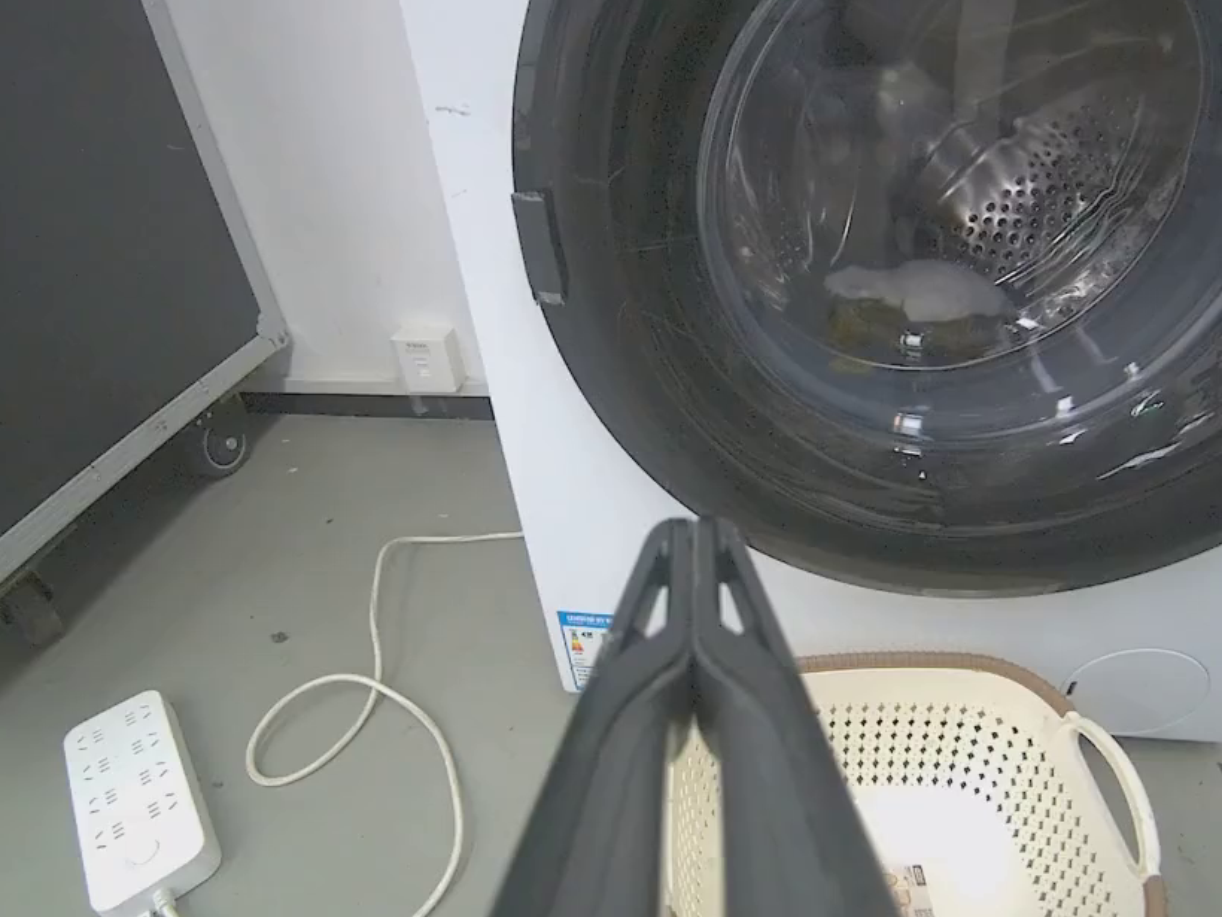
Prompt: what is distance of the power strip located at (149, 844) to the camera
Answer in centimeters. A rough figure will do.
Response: 61

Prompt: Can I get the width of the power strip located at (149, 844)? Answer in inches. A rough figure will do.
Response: 4

